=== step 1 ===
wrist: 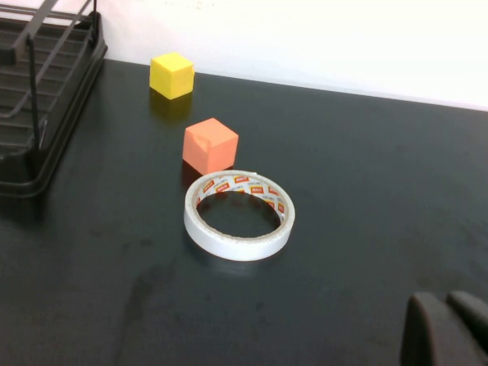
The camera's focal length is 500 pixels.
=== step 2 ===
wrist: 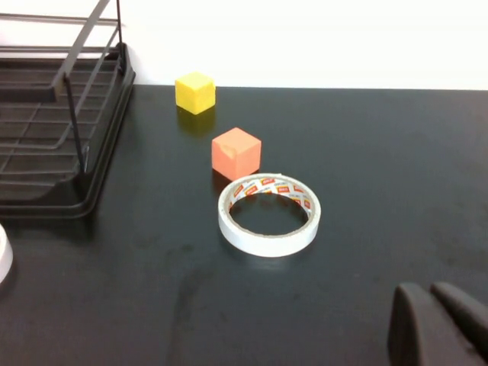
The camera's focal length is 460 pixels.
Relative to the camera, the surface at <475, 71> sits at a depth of 636 millimeters.
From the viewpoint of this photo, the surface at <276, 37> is 594 millimeters away.
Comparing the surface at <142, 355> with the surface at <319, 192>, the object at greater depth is the surface at <319, 192>.
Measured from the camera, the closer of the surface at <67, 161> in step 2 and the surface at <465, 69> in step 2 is the surface at <67, 161> in step 2.
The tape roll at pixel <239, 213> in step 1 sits 430 millimeters from the camera.
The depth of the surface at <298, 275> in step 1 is 386 millimeters.
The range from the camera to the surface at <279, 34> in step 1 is 604 millimeters.
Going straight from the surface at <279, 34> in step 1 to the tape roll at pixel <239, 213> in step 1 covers 273 millimeters.
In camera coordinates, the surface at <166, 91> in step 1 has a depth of 555 millimeters.
